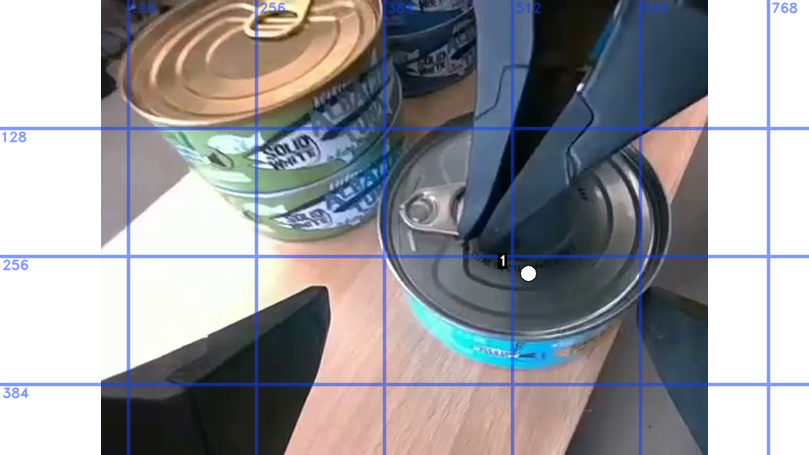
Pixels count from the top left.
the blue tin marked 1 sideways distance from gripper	Right 1.2 cm.
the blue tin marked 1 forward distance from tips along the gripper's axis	0.7 cm.
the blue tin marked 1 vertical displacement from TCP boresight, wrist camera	Up 0.6 cm.
